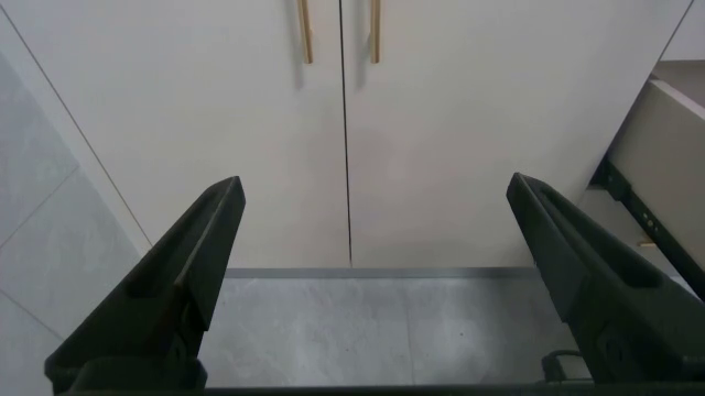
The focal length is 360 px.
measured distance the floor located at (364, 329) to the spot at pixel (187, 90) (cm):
59.7
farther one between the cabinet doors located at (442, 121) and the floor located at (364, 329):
floor
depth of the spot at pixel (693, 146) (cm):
44.3
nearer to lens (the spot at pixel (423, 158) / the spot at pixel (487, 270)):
spot at pixel (423, 158)
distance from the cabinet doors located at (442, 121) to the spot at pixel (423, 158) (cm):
7.2
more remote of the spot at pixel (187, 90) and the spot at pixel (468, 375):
spot at pixel (468, 375)
